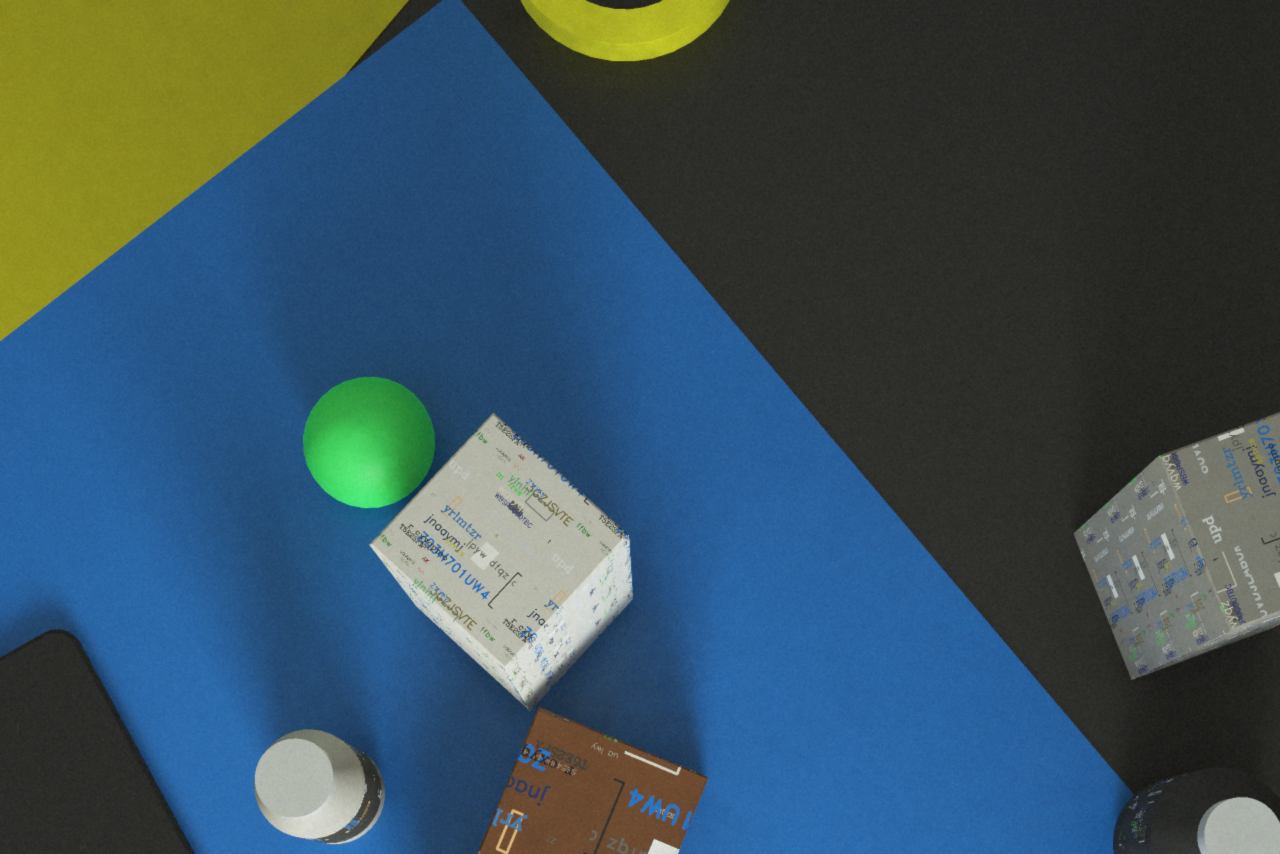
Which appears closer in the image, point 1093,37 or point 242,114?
point 1093,37

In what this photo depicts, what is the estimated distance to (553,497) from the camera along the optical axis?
93.6cm

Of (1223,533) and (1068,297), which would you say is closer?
(1223,533)

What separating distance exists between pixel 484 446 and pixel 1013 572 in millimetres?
293

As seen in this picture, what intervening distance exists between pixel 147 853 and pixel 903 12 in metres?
0.51

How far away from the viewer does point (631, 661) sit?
43.98 inches

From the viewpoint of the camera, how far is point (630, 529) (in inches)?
44.41

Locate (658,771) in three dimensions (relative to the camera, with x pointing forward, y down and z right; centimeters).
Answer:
(105.1, 14.2, 0.8)

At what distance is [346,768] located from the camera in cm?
100.7

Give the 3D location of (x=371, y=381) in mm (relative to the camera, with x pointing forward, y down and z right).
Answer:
(1096, -19, -115)

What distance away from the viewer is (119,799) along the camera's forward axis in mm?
1099

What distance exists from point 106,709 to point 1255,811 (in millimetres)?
484

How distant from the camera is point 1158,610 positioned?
40.18 inches

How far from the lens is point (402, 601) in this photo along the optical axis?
112.3 centimetres

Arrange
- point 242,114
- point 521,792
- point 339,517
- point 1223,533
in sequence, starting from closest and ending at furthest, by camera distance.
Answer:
1. point 1223,533
2. point 521,792
3. point 339,517
4. point 242,114

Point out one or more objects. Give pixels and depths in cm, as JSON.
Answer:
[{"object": "box", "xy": [510, 561], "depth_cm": 93.2}]

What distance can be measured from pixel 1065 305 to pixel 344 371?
1.063 ft

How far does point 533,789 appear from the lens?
1050 mm
